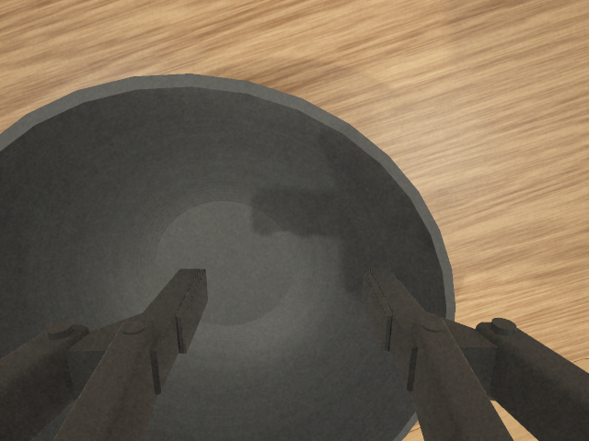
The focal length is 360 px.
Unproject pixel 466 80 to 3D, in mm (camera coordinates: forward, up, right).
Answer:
(154, 60, 73)

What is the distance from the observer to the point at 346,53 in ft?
0.482

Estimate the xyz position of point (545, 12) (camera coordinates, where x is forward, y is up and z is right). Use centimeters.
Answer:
(14.7, 8.5, 10.2)

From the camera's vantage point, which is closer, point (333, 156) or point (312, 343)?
point (333, 156)

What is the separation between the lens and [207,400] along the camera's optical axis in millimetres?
169

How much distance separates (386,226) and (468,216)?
0.217 feet

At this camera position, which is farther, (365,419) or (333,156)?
(365,419)

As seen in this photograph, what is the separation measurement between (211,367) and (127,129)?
11.8 cm

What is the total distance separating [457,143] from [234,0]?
0.365ft

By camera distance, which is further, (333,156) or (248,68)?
(248,68)

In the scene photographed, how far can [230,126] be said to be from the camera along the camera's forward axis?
0.123 m

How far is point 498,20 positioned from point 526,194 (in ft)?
0.258

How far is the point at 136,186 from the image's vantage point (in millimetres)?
144

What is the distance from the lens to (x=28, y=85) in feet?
0.467

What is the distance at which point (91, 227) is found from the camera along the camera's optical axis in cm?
14.4

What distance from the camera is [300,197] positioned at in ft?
0.502

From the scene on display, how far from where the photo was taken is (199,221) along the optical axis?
0.161m
